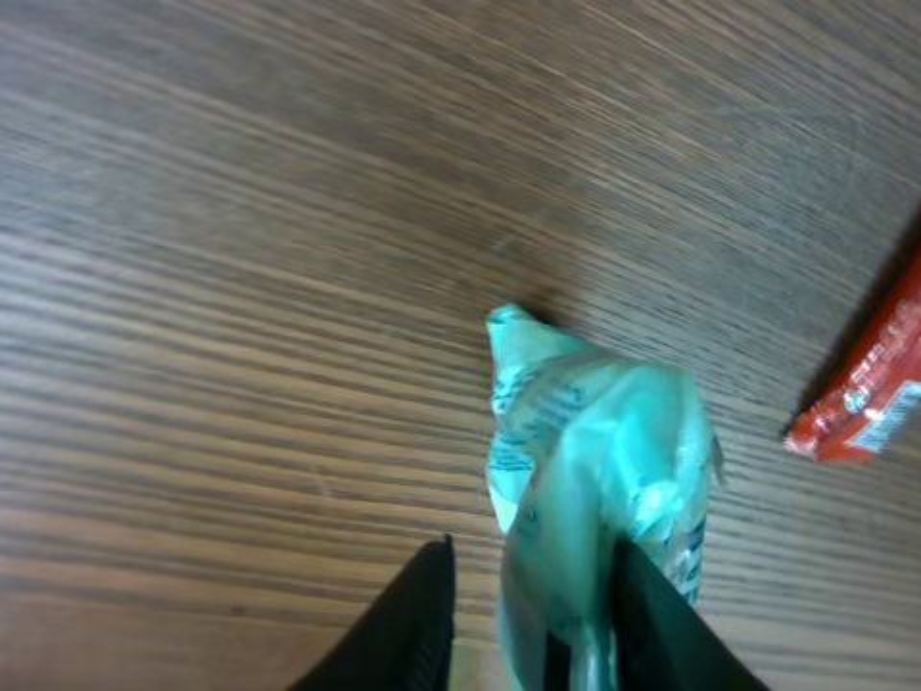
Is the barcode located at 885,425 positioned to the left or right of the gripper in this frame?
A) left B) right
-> B)
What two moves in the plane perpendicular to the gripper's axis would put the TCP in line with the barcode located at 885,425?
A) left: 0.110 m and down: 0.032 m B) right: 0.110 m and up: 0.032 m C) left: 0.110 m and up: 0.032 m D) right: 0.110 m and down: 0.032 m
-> D)
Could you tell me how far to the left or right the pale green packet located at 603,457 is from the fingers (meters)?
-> right: 0.010 m
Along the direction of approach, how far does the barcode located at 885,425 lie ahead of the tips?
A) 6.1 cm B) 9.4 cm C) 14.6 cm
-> B)
